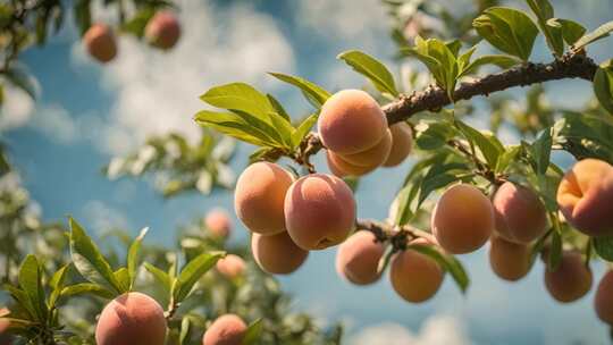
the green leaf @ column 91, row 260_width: 2.6 cm.
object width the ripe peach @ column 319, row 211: 6.6 cm.
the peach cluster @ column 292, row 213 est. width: 10.7 cm.
